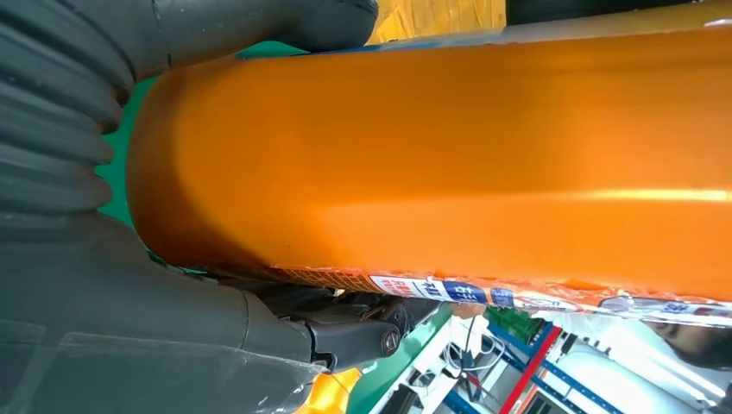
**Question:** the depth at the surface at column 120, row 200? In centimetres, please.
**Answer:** 23.3 cm

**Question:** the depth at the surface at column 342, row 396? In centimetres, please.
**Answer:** 46.5 cm

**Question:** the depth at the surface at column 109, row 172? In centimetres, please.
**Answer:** 22.3 cm

